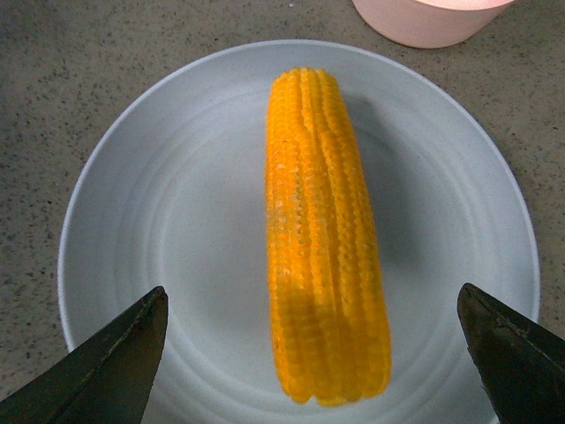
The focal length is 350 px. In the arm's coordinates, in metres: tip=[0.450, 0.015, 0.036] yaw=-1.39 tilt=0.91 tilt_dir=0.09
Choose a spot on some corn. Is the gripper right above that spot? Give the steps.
Corn: at (330, 333)
Where the gripper would land: (290, 310)
Gap right in the picture ≈ 0.015 m
Gap up in the picture ≈ -0.008 m
Picture right, in the arm's axes = (cos(yaw), sin(yaw)) = (cos(-1.39), sin(-1.39)) = (0.180, -0.984)
Picture up, in the arm's axes = (-sin(yaw), cos(yaw)) = (0.984, 0.180)
Move = gap right * picture right + gap up * picture up = 0.015 * (0.180, -0.984) + (-0.008) * (0.984, 0.180) = (-0.005, -0.016) m
Goal = tip + move = (0.450, 0.015) + (-0.005, -0.016) = (0.445, -0.001) m
Length of the move = sqrt((-0.005)^2 + (-0.016)^2) = 0.017 m
Lined up (within 0.02 m)? 0.017 < 0.02, so yes
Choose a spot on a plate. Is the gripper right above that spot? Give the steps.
Plate: at (165, 212)
Where the gripper would land: (290, 310)
Gap right in the picture ≈ -0.060 m
Gap up in the picture ≈ 0.054 m
Picture right, in the arm's axes = (cos(yaw), sin(yaw)) = (cos(-1.39), sin(-1.39)) = (0.180, -0.984)
Picture up, in the arm's axes = (-sin(yaw), cos(yaw)) = (0.984, 0.180)
Move = gap right * picture right + gap up * picture up = -0.060 * (0.180, -0.984) + 0.054 * (0.984, 0.180) = (0.042, 0.069) m
Goal = tip + move = (0.450, 0.015) + (0.042, 0.069) = (0.492, 0.084) m
Length of the move = sqrt(0.042^2 + 0.069^2) = 0.081 m
Lined up (within 0.02 m)? 0.081 >= 0.02, so no
